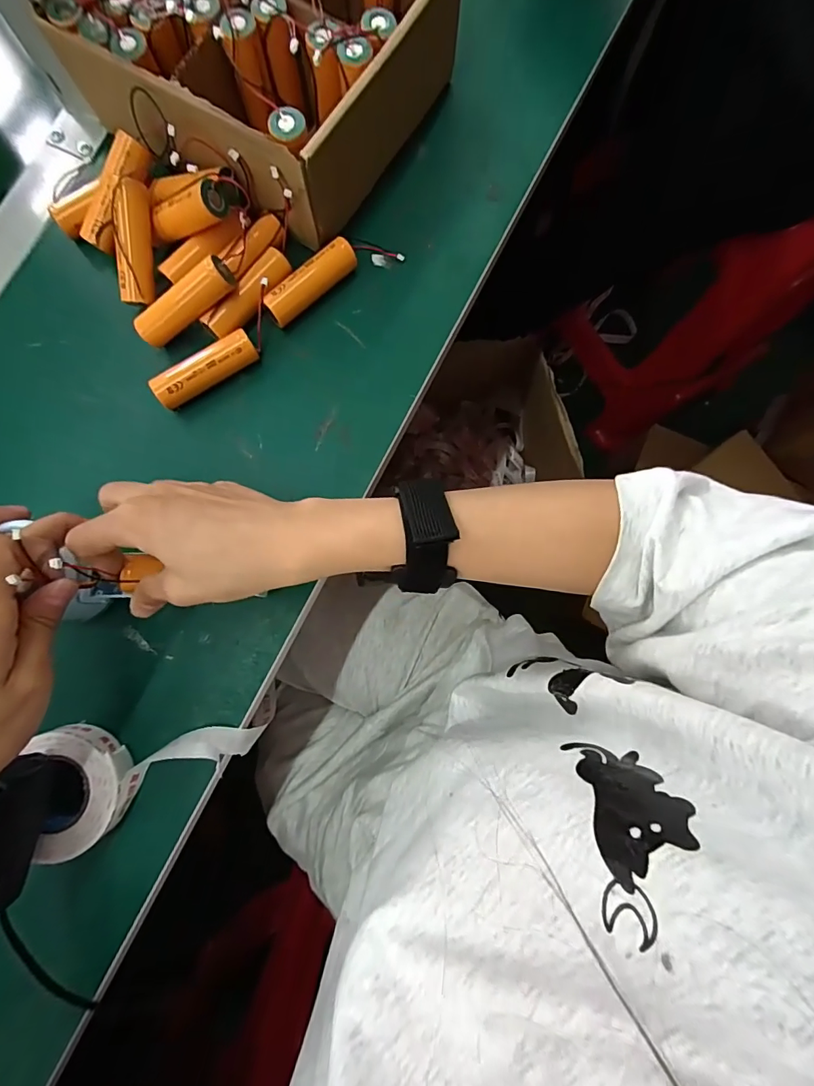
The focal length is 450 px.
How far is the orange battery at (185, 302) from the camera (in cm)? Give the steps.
Opposite edges: (141, 339), (228, 266)
Real span ≈ 7.4 cm
Span in the image = √((228 − 141)² + (339 − 266)²) = 114 px
Depth = focal length × real span / span in the image = 450 × 7.4 / 114 = 29.2 cm
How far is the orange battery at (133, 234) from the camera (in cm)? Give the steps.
Opposite edges: (130, 178), (138, 305)
Real span ≈ 8.5 cm
Span in the image = √((138 − 130)² + (305 − 178)²) = 127 px
Depth = focal length × real span / span in the image = 450 × 8.5 / 127 = 30.1 cm
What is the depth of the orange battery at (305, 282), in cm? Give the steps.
Opposite edges: (270, 314), (352, 247)
Real span ≈ 7.4 cm
Span in the image = √((352 − 270)² + (314 − 247)²) = 106 px
Depth = focal length × real span / span in the image = 450 × 7.4 / 106 = 31.4 cm
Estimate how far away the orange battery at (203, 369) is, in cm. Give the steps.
Opposite edges: (157, 398), (252, 342)
Real span ≈ 7.5 cm
Span in the image = √((252 − 157)² + (398 − 342)²) = 110 px
Depth = focal length × real span / span in the image = 450 × 7.5 / 110 = 30.7 cm
